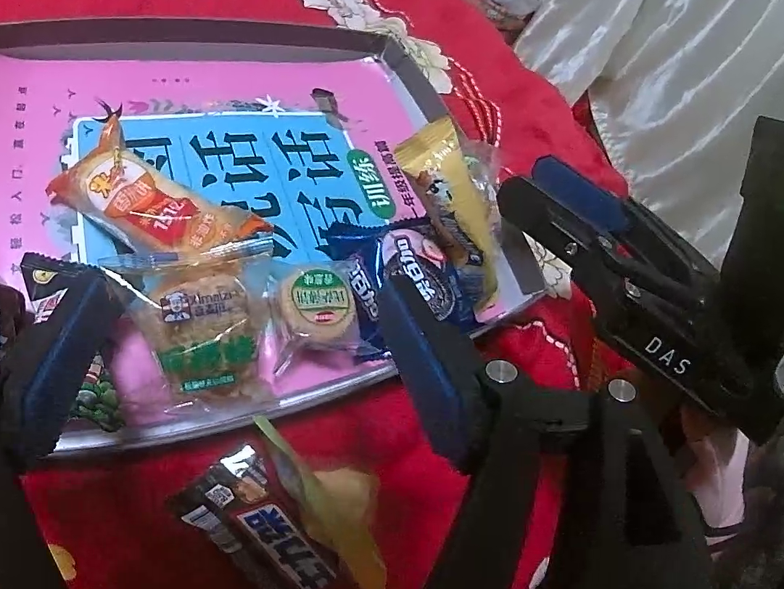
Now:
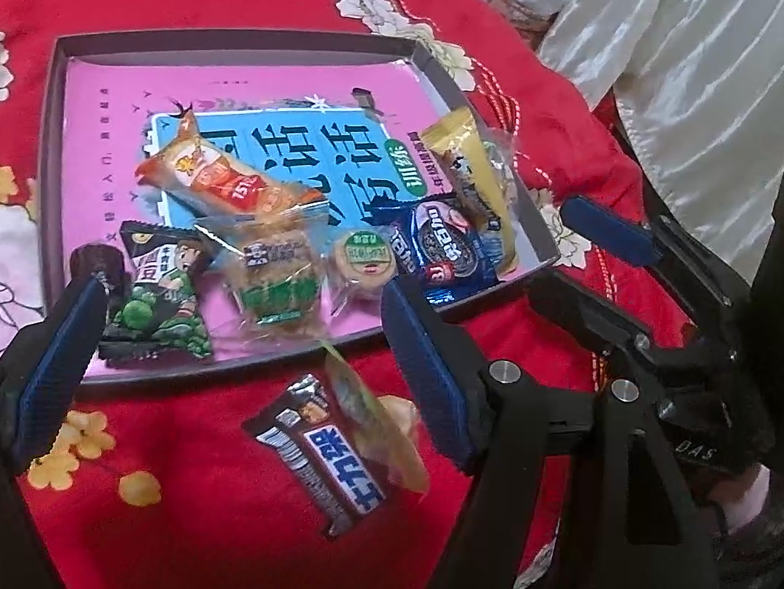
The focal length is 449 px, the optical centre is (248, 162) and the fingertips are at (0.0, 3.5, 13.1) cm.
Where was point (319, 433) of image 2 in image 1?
[256, 514]
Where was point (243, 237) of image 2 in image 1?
[162, 283]
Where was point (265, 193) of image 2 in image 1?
[195, 222]
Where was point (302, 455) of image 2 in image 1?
[235, 539]
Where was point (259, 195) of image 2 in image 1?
[187, 225]
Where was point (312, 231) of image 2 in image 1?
[252, 268]
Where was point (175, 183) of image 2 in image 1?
[90, 205]
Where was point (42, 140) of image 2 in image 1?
out of view
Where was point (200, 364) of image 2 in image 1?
[110, 436]
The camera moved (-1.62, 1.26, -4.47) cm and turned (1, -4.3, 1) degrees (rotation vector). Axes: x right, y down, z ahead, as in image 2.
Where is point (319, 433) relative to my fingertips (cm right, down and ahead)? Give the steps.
Match in image 1: (256, 514)
Lens distortion: too large to triangulate
Depth ≈ 16.9 cm
Right of the camera ≈ 3.1 cm
Down from the camera ≈ 11.9 cm
From the fingertips = (right, down, depth) - fingertips = (3.1, 11.9, 16.9) - (0.0, 3.5, 13.1) = (3.1, 8.4, 3.8) cm
Is that point where the fingertips would close? no
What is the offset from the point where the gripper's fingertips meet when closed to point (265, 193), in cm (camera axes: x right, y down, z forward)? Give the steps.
Match in image 1: (195, 222)
Lens distortion: small
Corrected for the turn = (195, 222) rotated by (-1, 4.3, -1) degrees = (230, 230)
Parallax in y = 230 - 193 = 37 px
Pixels from centre = 230 - 162 = 68 px
Depth = (focal length × move down - pixels from centre × move ahead) / parallax = (449 × 1.26 - 68 × (-4.47)) / 37 = (565.74 - (-303.96)) / 37 = 869.7 / 37 = 23.5 cm
Right of the camera = (x - centre x) × depth / focal length = (265 - 248) × 23.5 / 449 = 0.9 cm
Down from the camera = (y - centre y) × depth / focal length = (193 - 162) × 23.5 / 449 = 1.6 cm
From the fingertips = (right, down, depth) - fingertips = (0.9, 1.6, 23.5) - (0.0, 3.5, 13.1) = (0.9, -1.9, 10.4) cm
Is that point where the fingertips would close? no
